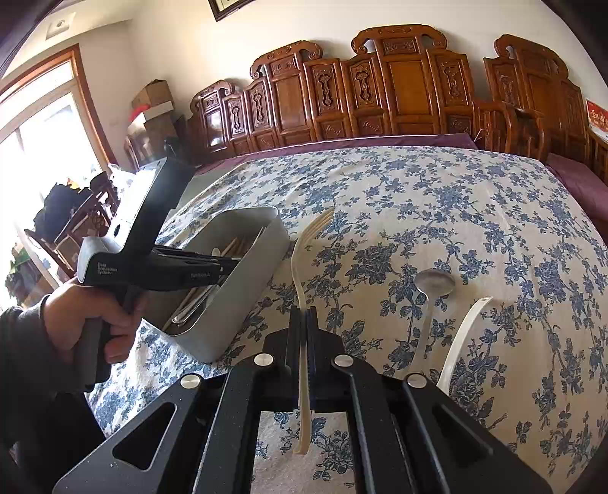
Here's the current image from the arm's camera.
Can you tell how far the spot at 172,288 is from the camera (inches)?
6.3
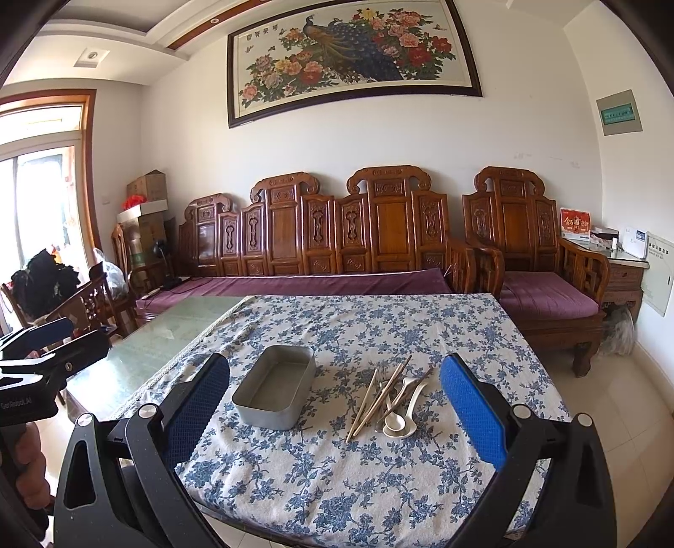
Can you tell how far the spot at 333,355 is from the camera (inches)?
24.8
